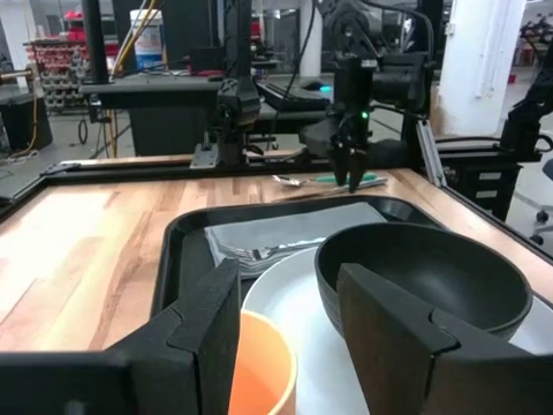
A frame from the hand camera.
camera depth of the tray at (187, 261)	18.4 inches
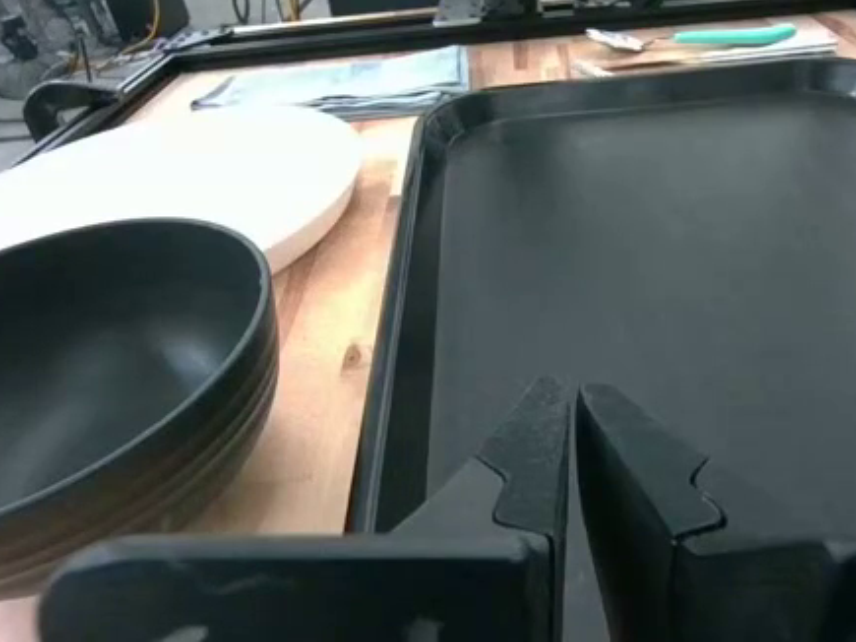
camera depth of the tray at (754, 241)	13.8 inches
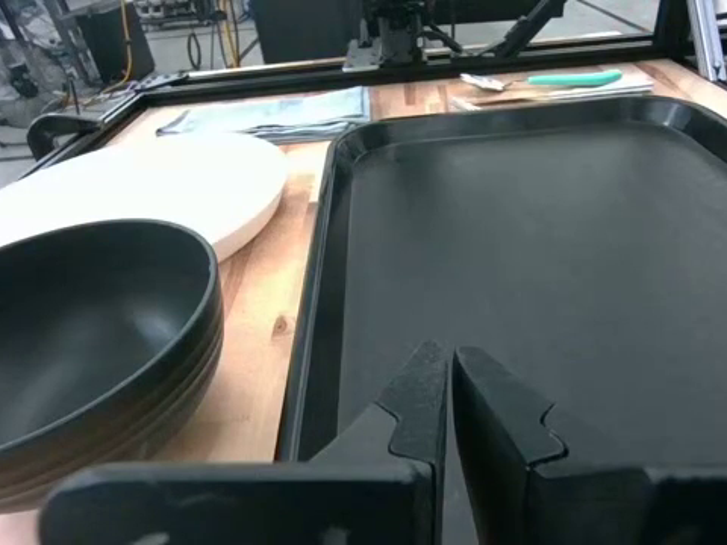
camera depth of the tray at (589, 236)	13.8 inches
